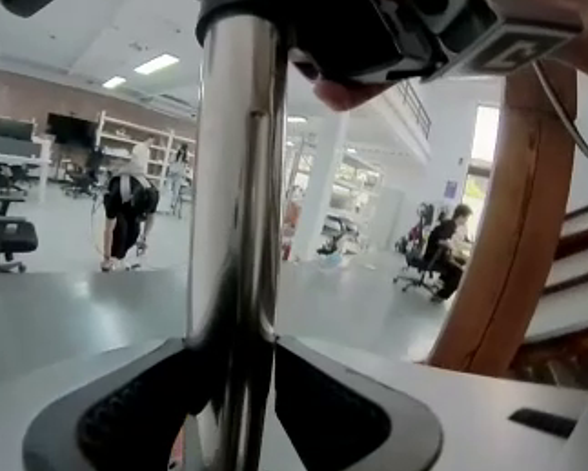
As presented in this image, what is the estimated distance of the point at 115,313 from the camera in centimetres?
126.2

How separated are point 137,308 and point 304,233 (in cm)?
251.4

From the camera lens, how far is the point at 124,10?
2128mm

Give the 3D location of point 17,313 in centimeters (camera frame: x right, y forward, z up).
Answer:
(-128.5, 88.3, -42.6)

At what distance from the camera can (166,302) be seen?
158.9 cm

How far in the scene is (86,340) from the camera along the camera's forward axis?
0.98 m

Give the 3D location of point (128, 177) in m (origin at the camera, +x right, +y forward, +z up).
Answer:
(-1.358, 1.949, 0.473)

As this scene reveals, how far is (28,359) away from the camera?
726 mm

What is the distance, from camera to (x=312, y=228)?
3598mm

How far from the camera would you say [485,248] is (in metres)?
0.50

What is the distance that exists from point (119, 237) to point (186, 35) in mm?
2794

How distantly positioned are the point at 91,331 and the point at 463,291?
56.29 inches

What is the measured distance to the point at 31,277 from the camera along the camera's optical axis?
118.3 cm

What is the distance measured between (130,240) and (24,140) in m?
2.76

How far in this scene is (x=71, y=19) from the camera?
2.18 metres

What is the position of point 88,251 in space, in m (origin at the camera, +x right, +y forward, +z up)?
(-2.133, 2.364, -0.221)
